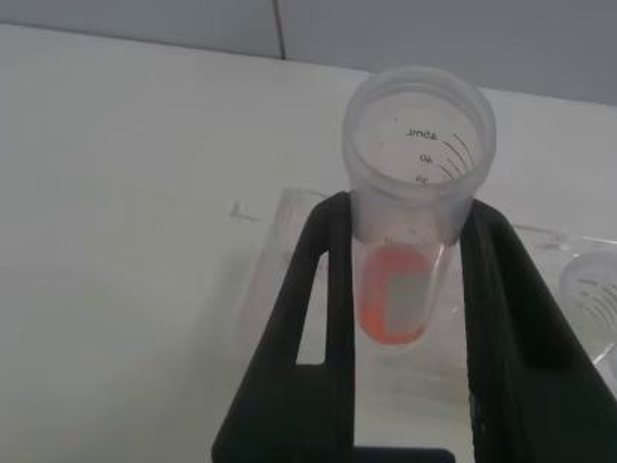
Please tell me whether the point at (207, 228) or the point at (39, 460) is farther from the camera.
The point at (207, 228)
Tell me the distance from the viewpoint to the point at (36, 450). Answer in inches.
10 inches
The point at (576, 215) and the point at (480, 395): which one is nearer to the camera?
The point at (480, 395)
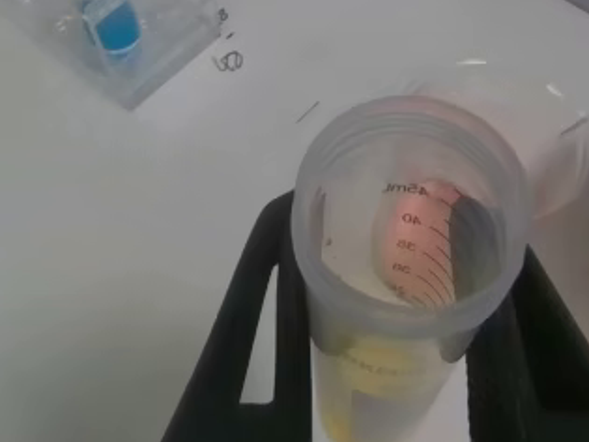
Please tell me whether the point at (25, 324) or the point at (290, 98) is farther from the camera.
The point at (290, 98)
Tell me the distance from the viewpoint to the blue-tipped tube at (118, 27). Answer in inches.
14 inches
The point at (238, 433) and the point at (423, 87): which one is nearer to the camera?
The point at (238, 433)
